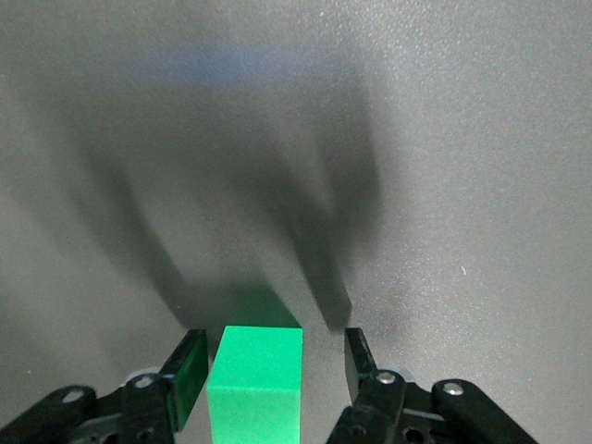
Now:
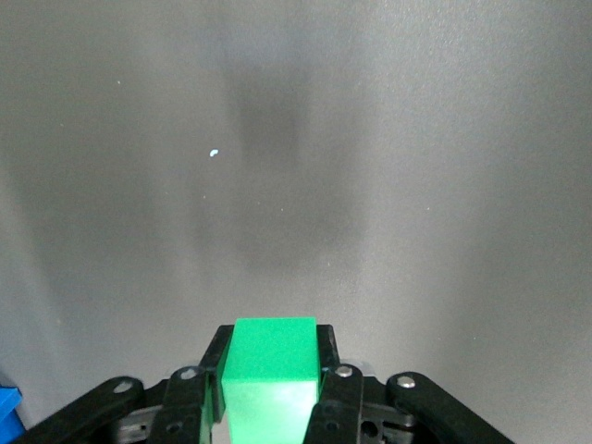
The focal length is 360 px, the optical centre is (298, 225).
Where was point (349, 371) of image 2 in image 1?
on the gripper
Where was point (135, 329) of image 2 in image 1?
out of view
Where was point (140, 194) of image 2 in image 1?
out of view
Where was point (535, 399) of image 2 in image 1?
out of view
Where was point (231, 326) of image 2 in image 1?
on the gripper
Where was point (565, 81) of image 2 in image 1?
out of view
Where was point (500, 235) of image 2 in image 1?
out of view
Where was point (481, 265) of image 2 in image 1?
out of view
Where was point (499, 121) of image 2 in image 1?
out of view
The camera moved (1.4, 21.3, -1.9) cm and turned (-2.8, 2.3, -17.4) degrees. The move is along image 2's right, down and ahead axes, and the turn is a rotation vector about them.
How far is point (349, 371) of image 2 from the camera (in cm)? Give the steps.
Match in image 1: it moves with the camera, so can't triangulate
Depth ≈ 11.7 cm
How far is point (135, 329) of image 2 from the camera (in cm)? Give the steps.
Match in image 1: out of view, so can't triangulate
Depth ≈ 32.0 cm
